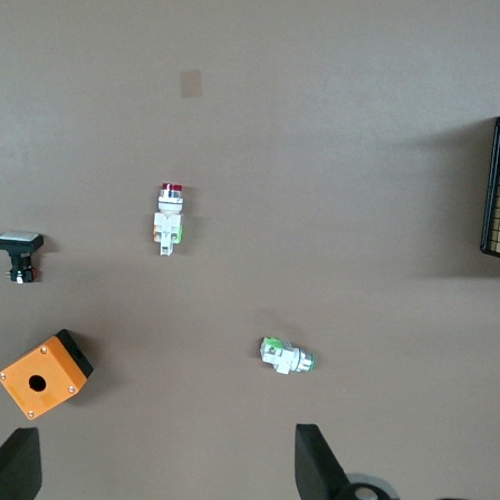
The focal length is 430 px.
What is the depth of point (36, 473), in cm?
14.6
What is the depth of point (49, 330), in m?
0.575
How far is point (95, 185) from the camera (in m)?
0.531
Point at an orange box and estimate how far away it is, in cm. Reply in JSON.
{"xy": [54, 371], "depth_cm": 51.5}
